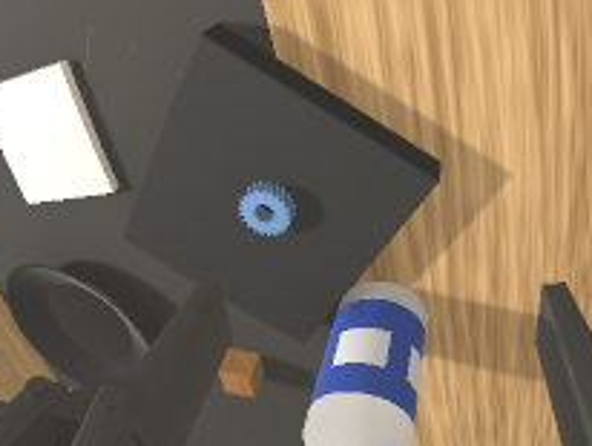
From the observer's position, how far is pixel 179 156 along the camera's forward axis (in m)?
0.287

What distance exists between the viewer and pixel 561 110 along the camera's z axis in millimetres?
235

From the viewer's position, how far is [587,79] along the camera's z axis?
22.2 cm

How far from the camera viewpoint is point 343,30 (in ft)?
0.803

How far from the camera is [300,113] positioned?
0.829 ft

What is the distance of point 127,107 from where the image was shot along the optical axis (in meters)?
0.305

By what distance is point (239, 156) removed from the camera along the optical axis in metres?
0.276

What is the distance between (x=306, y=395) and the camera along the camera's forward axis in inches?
16.23

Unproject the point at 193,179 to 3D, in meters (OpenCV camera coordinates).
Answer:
(-0.054, -0.022, 0.293)

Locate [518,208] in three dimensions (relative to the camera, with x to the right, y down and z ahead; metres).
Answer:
(0.114, -0.007, 0.272)
